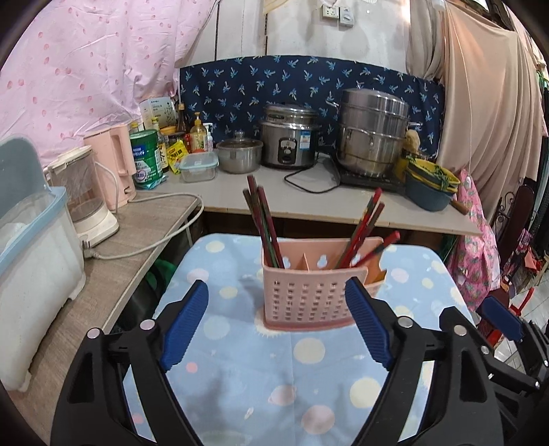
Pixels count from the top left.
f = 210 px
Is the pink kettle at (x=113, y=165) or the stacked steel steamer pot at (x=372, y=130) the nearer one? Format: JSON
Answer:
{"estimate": "pink kettle"}
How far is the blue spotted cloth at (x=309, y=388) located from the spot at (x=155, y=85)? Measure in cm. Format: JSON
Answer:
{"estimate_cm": 120.9}
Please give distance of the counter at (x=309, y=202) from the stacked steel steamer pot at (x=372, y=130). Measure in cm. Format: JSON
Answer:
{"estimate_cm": 34.4}
